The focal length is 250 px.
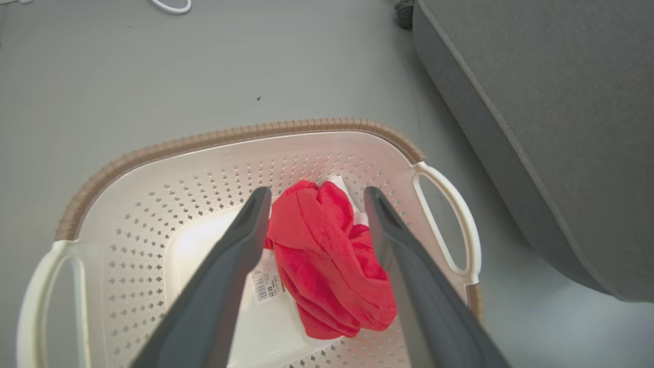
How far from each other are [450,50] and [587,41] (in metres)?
0.175

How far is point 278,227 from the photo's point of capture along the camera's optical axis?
25.4cm

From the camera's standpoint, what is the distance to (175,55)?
1.331ft

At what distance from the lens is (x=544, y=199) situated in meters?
0.311

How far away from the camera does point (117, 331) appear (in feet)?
0.605

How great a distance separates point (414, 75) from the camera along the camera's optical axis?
51.2 cm

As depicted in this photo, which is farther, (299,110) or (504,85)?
(299,110)

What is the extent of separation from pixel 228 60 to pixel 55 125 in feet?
0.866

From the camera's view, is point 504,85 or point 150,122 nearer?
point 504,85

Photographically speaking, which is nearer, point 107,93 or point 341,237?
point 341,237

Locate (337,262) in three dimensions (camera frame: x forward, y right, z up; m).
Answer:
(0.212, 0.009, -0.073)

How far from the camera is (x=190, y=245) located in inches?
11.79

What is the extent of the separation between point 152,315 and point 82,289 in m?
0.090

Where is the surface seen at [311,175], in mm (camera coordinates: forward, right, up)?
(309, -18, 1)

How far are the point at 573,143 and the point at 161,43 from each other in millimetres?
601

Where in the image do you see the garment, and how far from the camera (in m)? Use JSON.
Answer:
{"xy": [327, 255], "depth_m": 0.220}

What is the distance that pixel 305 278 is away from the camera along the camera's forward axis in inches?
9.32

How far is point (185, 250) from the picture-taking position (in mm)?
295
